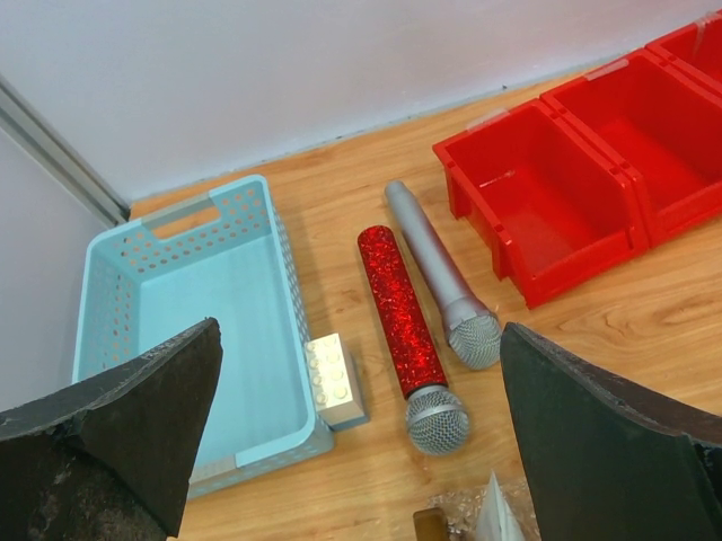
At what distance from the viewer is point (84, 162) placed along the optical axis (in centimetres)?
64.1

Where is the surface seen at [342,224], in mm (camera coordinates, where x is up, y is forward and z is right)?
(53, 564, -22)

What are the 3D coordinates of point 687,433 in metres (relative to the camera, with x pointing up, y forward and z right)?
(-0.024, 0.069, 0.047)

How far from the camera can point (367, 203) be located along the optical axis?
57.2 cm

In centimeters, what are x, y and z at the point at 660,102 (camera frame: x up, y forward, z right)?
(17.0, 48.5, 30.1)

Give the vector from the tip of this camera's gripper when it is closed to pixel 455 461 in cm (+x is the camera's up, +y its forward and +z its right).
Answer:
(-13.7, 24.5, 7.7)

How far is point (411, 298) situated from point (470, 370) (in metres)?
0.084

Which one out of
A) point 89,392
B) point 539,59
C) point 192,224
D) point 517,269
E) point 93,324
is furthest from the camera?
point 539,59

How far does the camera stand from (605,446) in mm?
86

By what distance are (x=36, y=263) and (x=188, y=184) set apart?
21.7 cm

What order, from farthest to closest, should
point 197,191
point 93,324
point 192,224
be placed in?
point 197,191, point 192,224, point 93,324

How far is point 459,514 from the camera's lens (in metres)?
0.312

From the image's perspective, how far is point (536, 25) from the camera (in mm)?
581

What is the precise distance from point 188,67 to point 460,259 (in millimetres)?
380

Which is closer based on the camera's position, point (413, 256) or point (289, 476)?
point (289, 476)

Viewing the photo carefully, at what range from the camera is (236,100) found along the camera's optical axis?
0.605 meters

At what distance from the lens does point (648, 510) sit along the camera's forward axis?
7.3cm

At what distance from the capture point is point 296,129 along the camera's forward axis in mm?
649

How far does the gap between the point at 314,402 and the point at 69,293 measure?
0.392m

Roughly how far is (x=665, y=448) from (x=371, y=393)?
1.268ft

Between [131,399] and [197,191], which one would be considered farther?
[197,191]

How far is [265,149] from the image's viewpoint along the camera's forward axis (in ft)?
2.186

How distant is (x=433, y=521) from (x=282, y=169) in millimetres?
471

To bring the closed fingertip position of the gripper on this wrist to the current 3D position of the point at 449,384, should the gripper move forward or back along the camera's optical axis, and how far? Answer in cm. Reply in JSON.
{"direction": "forward", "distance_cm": 28.1}

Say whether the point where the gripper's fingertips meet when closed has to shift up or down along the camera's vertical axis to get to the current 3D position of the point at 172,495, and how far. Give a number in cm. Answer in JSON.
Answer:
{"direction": "down", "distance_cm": 3.3}

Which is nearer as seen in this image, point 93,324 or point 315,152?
point 93,324

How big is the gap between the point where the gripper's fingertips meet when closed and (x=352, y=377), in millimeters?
276
